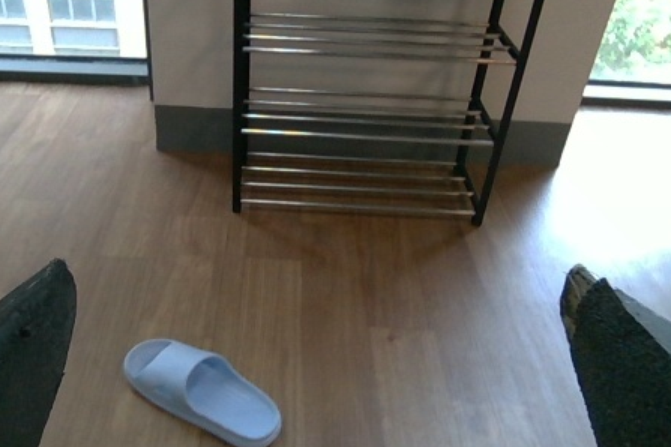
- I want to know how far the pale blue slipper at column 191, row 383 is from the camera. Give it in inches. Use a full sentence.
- The depth of the pale blue slipper at column 191, row 383 is 29.9 inches.
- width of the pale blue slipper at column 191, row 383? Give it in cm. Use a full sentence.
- The span of the pale blue slipper at column 191, row 383 from edge to edge is 8.7 centimeters.
